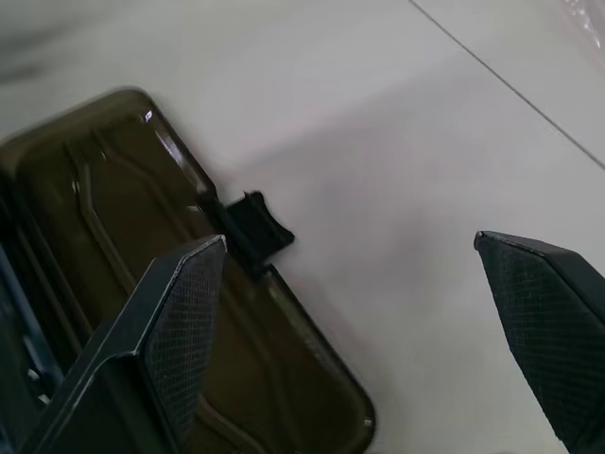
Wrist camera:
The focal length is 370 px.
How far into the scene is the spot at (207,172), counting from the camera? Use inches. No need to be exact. About 8 inches
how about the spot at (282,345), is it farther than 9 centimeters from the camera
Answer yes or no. Yes
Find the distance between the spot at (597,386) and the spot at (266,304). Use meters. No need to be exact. About 0.12 meters
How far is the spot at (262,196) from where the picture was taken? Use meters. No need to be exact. About 0.19 meters
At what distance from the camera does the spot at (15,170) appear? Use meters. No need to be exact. About 0.19 meters
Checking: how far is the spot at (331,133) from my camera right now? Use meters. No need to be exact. About 0.21 meters
